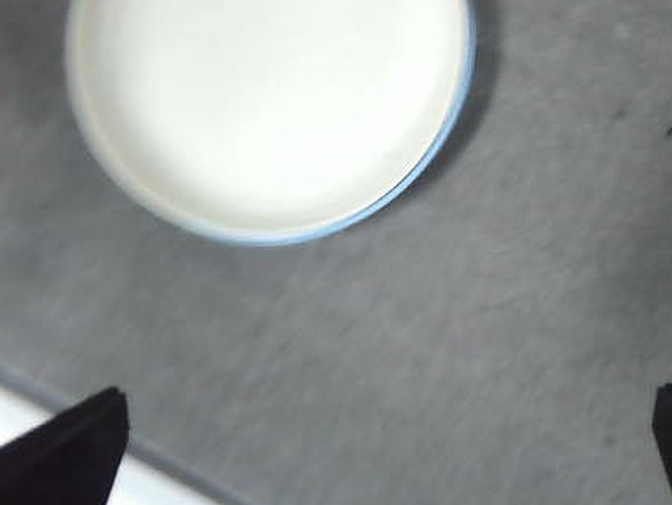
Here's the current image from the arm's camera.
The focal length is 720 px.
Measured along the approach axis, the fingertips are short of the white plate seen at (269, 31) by 29.2 centimetres.
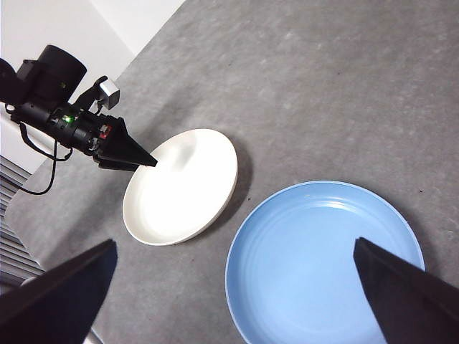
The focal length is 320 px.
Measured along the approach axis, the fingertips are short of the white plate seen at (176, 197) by 34.4 centimetres.
